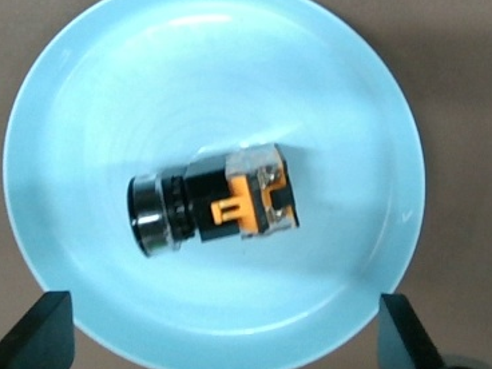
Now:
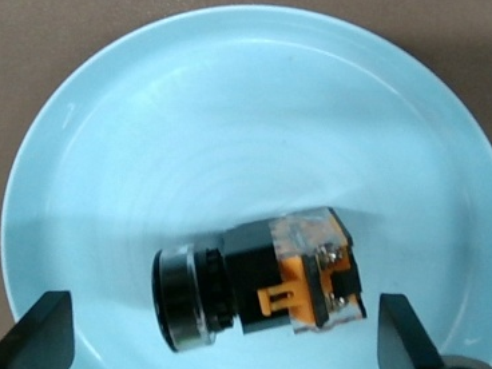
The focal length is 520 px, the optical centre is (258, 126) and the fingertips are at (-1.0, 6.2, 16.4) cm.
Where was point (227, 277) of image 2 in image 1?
[187, 195]
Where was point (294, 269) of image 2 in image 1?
[241, 187]
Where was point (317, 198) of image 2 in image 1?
[266, 136]
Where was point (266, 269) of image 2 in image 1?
[218, 188]
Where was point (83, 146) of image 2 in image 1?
[70, 94]
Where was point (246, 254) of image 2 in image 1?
[203, 177]
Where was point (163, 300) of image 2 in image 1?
[136, 215]
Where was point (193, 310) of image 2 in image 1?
[161, 223]
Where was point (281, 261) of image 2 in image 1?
[230, 180]
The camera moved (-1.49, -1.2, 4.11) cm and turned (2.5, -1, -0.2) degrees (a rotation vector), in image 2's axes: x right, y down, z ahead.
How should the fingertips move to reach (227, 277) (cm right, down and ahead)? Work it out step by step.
Same point in image 1: (187, 195)
Lens distortion: small
Corrected for the turn = (187, 195) rotated by (-2.5, 1, 0.2) degrees = (195, 218)
Parallax in y = 218 - 277 = -59 px
Pixels from centre = 218 - 126 = 92 px
Depth = (focal length · move down - pixels from centre · move ahead) / parallax = (520 · (-1.2) - 92 · 4.11) / (-59) = (-624 - 378.12) / (-59) = -1002.12 / (-59) = 17.0 cm
Right of the camera = (x - centre x) · depth / focal length = (227 - 258) · 17.0 / 520 = -1.0 cm
Down from the camera = (y - centre y) · depth / focal length = (277 - 126) · 17.0 / 520 = 4.9 cm
From the fingertips = (right, down, depth) - fingertips = (-1.0, 4.9, 17.0) - (-1.0, 6.2, 16.4) = (0.0, -1.3, 0.6) cm
Would closing now pinch that exact spot? maybe
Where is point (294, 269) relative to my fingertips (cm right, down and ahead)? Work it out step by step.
Same point in image 1: (241, 187)
Lens distortion: small
Corrected for the turn = (241, 187) rotated by (-2.5, 1, 0.2) degrees = (250, 210)
Parallax in y = 210 - 269 = -59 px
Pixels from centre = 210 - 126 = 84 px
Depth = (focal length · move down - pixels from centre · move ahead) / parallax = (520 · (-1.2) - 84 · 4.11) / (-59) = (-624 - 345.24) / (-59) = -969.24 / (-59) = 16.4 cm
Right of the camera = (x - centre x) · depth / focal length = (294 - 258) · 16.4 / 520 = 1.1 cm
Down from the camera = (y - centre y) · depth / focal length = (269 - 126) · 16.4 / 520 = 4.5 cm
From the fingertips = (right, down, depth) - fingertips = (1.1, 4.5, 16.4) - (-1.0, 6.2, 16.4) = (2.1, -1.7, 0.0) cm
Would closing now pinch that exact spot? maybe
